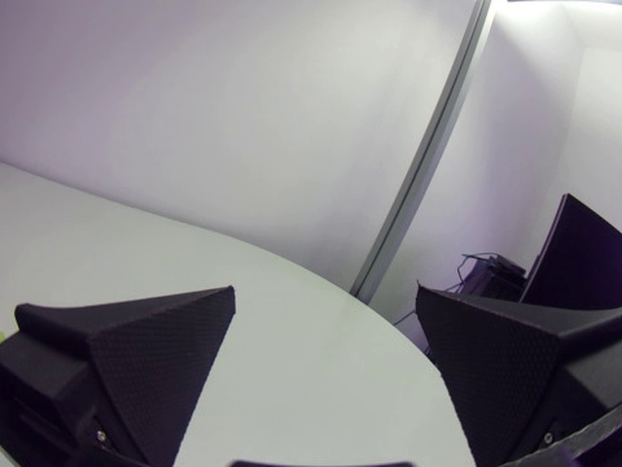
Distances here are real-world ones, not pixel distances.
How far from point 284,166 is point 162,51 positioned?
47.9 centimetres

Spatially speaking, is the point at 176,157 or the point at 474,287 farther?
the point at 474,287

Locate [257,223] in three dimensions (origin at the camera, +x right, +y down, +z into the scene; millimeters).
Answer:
(-159, -28, 865)

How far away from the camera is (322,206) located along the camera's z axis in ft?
2.986

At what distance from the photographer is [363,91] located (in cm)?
79.9

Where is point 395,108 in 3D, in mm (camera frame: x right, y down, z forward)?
(267, -397, 852)

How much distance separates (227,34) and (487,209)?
49.63 inches

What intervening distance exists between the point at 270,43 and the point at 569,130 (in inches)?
72.26

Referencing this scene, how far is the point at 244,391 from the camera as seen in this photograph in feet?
1.175

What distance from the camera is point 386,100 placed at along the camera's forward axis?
32.78 inches

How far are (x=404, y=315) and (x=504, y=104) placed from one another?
1064 millimetres

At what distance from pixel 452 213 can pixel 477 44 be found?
71.1cm

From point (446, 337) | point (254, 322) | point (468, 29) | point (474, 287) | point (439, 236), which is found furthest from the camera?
point (439, 236)

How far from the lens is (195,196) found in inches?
30.47

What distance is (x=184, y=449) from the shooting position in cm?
23.5

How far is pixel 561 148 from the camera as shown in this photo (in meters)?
1.259

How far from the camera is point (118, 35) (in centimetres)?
51.2

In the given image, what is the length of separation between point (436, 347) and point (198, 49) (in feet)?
2.630

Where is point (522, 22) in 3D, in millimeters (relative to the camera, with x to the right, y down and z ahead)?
(988, -989, 847)

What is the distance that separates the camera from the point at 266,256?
2.652ft

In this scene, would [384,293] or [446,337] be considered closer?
[446,337]

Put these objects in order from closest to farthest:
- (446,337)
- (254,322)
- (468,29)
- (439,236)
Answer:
(446,337), (254,322), (468,29), (439,236)
